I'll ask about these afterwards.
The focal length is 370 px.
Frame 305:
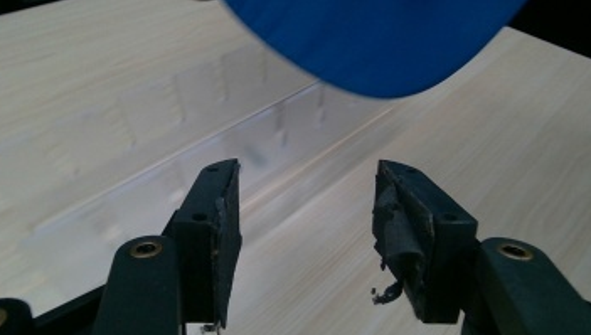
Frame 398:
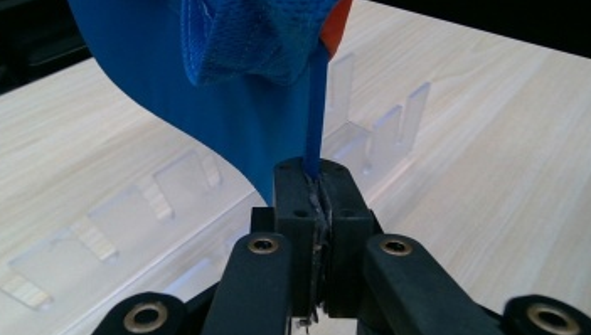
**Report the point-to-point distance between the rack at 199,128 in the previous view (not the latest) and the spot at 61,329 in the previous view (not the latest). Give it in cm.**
22.7 centimetres

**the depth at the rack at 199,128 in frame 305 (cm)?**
27.7 centimetres.

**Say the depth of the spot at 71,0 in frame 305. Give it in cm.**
The camera is 43.7 centimetres from the spot at 71,0 in frame 305.

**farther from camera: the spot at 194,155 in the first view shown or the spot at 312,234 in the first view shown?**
The spot at 312,234 in the first view shown sits farther back.

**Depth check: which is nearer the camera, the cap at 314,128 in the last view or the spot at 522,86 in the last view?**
I'd say the cap at 314,128 in the last view.

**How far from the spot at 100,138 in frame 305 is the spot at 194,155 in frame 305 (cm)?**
7.3 centimetres

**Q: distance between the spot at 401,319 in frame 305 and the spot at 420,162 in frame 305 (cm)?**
Around 13.3 centimetres, point to point.

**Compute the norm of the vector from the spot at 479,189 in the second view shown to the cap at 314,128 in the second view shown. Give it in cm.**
Around 22.6 centimetres, point to point.

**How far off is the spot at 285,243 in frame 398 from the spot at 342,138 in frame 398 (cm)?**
Roughly 25.3 centimetres.

